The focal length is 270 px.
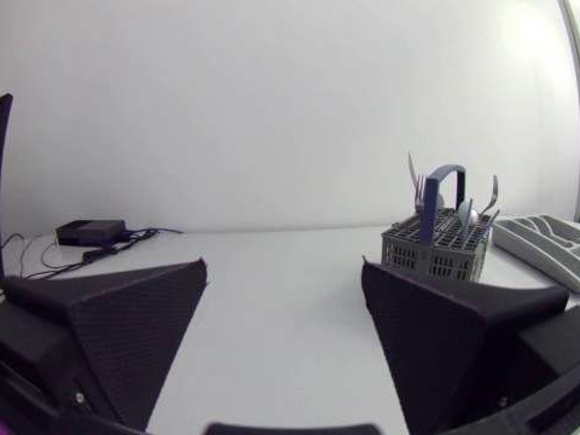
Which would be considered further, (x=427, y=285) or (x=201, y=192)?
(x=201, y=192)

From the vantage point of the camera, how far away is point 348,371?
281 millimetres

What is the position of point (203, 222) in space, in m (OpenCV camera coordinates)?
(-0.267, 0.019, 0.821)

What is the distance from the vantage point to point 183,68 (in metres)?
0.692

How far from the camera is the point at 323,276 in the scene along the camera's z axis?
0.529 metres

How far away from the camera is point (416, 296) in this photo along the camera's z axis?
64mm

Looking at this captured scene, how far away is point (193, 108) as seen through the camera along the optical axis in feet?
2.385

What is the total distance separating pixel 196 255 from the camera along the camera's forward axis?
640 millimetres

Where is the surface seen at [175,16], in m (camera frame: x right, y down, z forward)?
(-0.368, -0.630, 0.640)

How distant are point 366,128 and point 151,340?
0.790 metres

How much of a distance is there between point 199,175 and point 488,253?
819mm

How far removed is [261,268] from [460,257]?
391mm

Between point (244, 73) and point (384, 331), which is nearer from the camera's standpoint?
point (384, 331)

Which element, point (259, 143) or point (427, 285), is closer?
point (427, 285)

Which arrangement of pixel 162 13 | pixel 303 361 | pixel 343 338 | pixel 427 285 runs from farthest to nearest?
1. pixel 162 13
2. pixel 343 338
3. pixel 303 361
4. pixel 427 285

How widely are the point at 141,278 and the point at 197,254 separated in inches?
24.55

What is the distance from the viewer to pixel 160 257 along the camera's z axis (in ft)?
2.057

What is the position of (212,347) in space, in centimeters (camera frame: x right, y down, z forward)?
(-10.4, 17.6, 32.9)

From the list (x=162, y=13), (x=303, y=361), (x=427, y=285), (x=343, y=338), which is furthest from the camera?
(x=162, y=13)

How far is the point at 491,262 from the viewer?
0.487 metres

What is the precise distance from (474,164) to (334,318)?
2.502 feet

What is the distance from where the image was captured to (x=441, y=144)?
0.762 metres

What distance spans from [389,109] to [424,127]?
13.1cm
